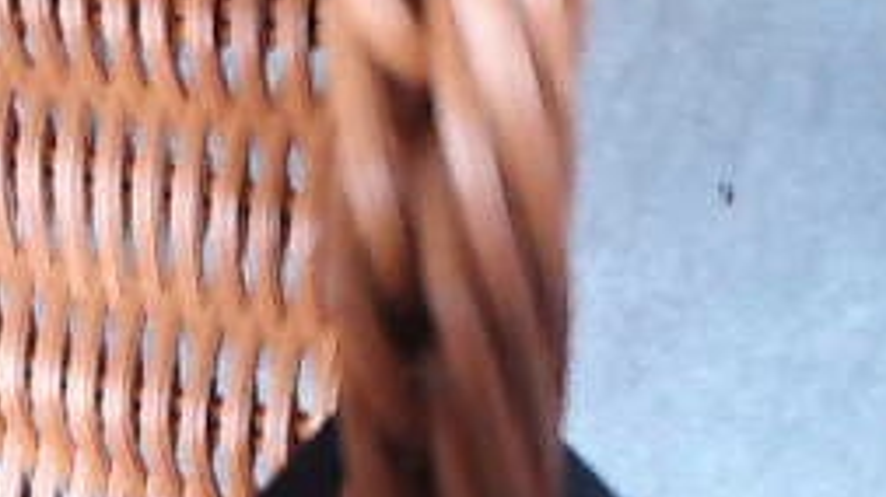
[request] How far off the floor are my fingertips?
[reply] The tool tip's height over the floor is 20.9 cm.
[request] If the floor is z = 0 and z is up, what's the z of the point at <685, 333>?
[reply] The point at <685, 333> is 0.0 cm above the floor.
